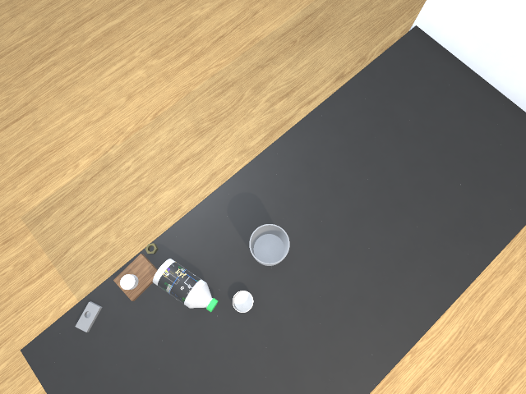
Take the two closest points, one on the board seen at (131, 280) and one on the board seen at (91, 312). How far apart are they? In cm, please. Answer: 6.4
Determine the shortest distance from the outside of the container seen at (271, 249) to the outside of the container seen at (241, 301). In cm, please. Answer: 7.4
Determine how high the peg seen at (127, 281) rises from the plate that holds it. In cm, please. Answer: 2.1
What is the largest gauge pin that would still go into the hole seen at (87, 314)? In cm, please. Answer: 1.6
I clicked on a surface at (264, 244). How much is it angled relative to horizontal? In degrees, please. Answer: 0
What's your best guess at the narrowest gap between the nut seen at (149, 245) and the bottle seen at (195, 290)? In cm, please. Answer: 5.1
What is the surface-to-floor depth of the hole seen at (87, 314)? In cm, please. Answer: 1.0
